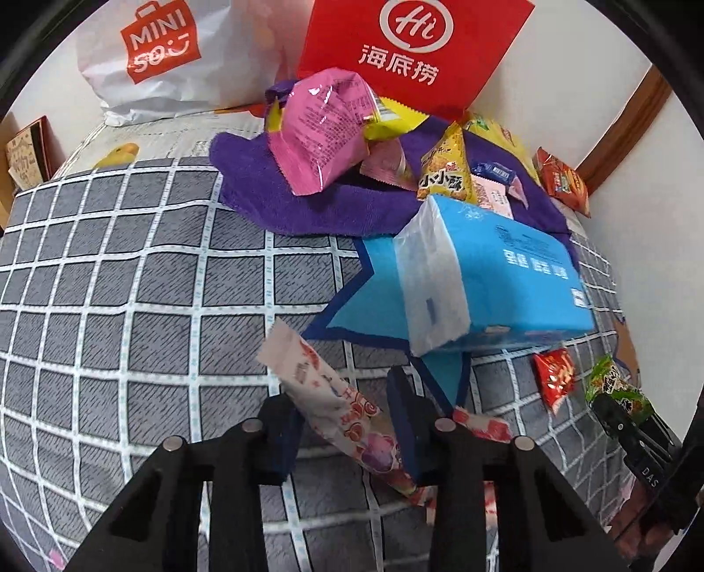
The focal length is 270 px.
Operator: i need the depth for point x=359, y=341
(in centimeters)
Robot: The depth is 15.2 centimeters.
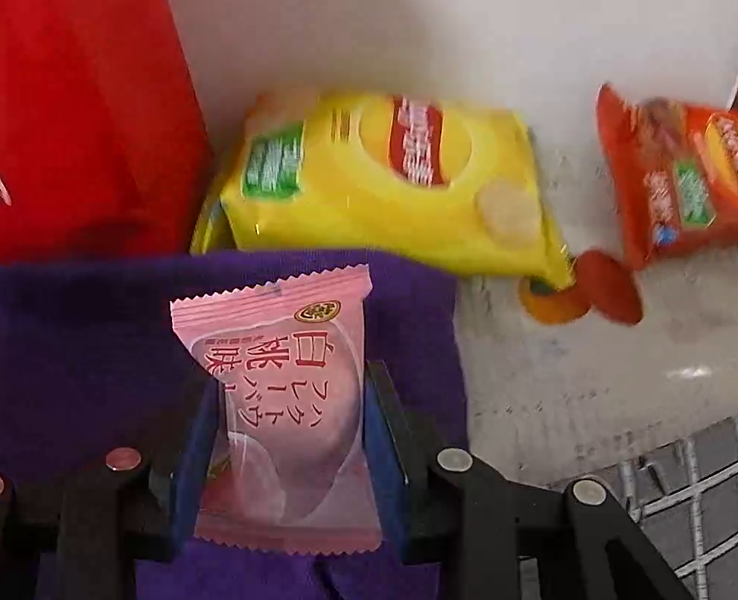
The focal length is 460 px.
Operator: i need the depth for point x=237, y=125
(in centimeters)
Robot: The depth is 27.4 centimeters.
